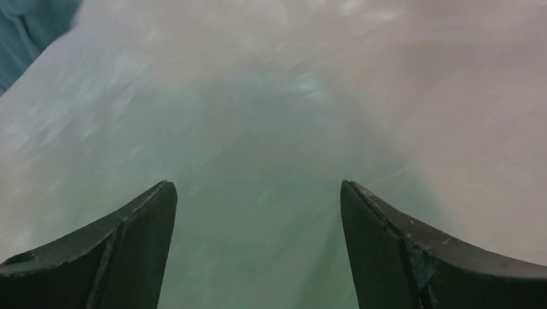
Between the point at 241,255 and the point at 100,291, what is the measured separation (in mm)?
105

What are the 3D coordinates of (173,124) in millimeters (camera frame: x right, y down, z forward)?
(-55, -17, 195)

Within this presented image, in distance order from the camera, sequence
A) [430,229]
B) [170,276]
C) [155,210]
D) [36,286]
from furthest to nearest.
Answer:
[170,276]
[155,210]
[430,229]
[36,286]

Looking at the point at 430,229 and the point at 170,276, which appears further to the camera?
the point at 170,276

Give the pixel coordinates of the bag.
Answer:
(315, 68)

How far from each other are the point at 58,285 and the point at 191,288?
0.121m

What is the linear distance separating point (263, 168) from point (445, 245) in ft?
0.385

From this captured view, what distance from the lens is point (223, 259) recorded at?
0.590 feet

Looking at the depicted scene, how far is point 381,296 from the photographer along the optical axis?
10.2cm

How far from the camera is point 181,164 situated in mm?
192

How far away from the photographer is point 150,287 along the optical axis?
0.116 metres

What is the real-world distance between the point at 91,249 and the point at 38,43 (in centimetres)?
16.3

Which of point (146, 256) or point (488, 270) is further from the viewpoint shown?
point (146, 256)

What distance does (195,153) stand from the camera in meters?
0.193

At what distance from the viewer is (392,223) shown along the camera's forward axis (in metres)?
0.101

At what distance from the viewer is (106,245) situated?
0.277 feet

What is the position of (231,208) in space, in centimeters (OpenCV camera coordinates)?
(-2.2, 2.8, 18.6)

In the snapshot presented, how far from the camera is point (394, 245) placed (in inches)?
3.65
